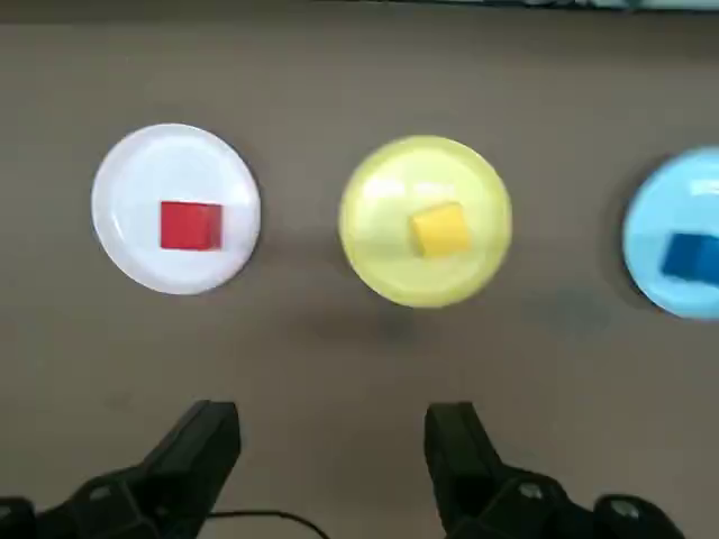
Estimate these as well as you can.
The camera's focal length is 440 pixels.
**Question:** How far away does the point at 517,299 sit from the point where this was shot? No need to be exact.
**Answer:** About 50 cm

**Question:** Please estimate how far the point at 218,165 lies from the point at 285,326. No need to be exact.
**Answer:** About 20 cm

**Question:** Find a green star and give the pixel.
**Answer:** There isn't a green star in this view.

